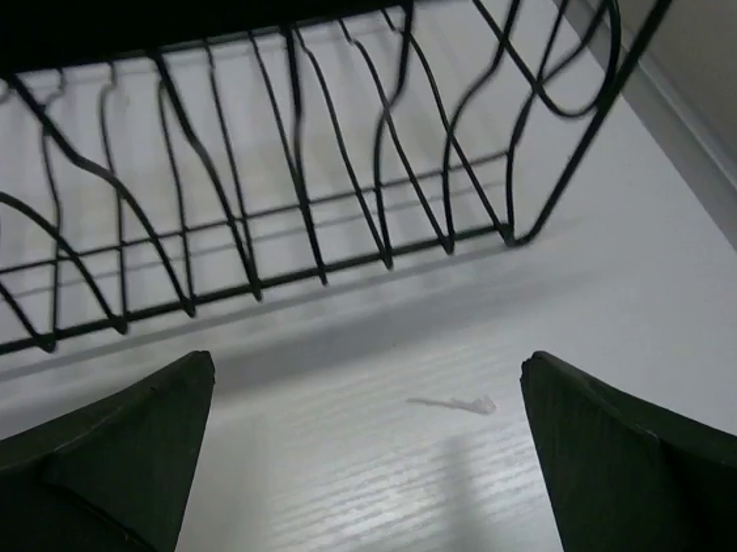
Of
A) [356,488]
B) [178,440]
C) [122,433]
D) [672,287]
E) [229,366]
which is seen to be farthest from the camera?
[672,287]

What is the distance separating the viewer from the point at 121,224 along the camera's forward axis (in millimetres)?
238

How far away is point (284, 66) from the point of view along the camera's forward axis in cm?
29.1

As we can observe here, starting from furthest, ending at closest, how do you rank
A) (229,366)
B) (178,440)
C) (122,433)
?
(229,366)
(178,440)
(122,433)

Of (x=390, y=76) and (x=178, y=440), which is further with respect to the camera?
(x=390, y=76)

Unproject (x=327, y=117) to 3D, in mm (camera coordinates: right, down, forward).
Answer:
(-21, -83, 273)

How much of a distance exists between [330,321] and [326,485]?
66 millimetres

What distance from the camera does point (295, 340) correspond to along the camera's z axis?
0.214m

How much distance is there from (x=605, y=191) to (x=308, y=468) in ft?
0.632

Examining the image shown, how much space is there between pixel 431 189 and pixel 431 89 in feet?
0.231

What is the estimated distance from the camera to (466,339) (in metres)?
0.214

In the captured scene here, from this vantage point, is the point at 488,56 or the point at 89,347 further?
the point at 488,56

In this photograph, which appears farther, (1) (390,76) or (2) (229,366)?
(1) (390,76)

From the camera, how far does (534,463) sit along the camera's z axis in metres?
0.192

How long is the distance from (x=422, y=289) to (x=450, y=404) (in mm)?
51

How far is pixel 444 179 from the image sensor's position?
255 millimetres

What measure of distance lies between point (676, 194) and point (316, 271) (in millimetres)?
185

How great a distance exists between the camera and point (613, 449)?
0.093m

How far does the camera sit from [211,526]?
18.0cm

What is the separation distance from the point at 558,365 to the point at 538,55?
0.240m

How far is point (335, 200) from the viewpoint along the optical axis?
0.244 meters

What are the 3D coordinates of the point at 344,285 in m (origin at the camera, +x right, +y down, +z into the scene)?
(-0.010, 0.004, 0.225)

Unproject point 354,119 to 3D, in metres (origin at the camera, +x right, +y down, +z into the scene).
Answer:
(-0.008, -0.082, 0.272)
